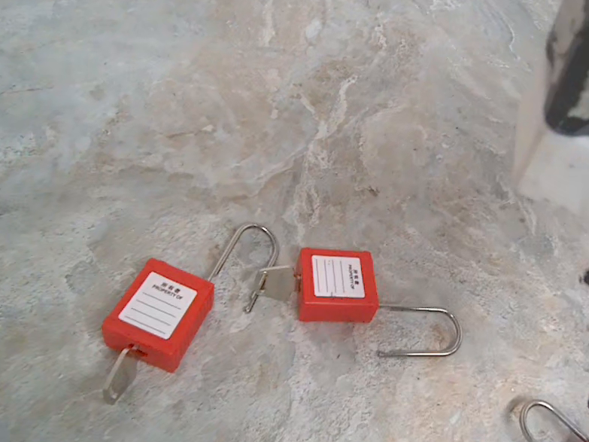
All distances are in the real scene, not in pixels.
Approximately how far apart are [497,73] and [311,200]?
27.8cm

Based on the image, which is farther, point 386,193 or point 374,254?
point 386,193

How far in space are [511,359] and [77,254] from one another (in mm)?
270

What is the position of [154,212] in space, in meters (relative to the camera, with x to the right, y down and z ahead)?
(-0.085, -0.004, 0.340)

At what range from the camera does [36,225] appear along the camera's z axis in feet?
1.06

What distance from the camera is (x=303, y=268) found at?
30.2 centimetres

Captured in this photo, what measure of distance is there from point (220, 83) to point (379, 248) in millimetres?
185

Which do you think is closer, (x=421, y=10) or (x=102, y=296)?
(x=102, y=296)

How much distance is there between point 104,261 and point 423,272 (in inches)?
7.79

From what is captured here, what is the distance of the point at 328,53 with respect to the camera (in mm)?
477

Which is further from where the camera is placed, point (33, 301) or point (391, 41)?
point (391, 41)

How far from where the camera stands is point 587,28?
3.28 inches

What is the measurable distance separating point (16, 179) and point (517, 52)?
486mm

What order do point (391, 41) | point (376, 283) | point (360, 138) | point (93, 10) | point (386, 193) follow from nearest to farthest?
point (376, 283) → point (386, 193) → point (360, 138) → point (93, 10) → point (391, 41)

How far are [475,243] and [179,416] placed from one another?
0.748 feet

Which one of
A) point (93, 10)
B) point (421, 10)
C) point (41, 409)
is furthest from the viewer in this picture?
point (421, 10)

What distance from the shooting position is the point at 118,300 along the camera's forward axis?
0.30m

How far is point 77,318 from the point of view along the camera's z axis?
0.29 m

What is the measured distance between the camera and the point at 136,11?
467 millimetres

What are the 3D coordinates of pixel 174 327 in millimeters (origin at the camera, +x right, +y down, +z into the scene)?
(-58, 52, 270)

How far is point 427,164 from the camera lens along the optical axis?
0.41 metres

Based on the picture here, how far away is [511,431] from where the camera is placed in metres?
0.28

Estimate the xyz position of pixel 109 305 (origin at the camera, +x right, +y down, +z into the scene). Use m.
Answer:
(-0.098, 0.044, 0.298)
